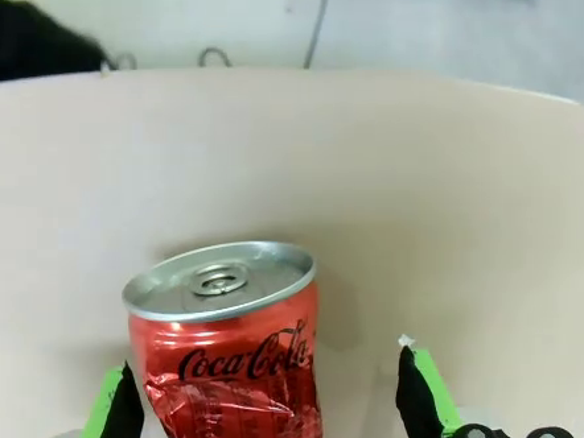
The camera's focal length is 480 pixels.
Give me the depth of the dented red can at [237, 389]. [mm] The depth is 110 mm.
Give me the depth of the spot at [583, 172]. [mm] The depth is 145 mm.
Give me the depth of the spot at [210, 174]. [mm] The depth is 144 mm.
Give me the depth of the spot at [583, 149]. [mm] The depth is 143 mm.
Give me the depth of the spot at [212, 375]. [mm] The depth is 110 mm.
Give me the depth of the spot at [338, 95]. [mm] The depth is 142 mm.
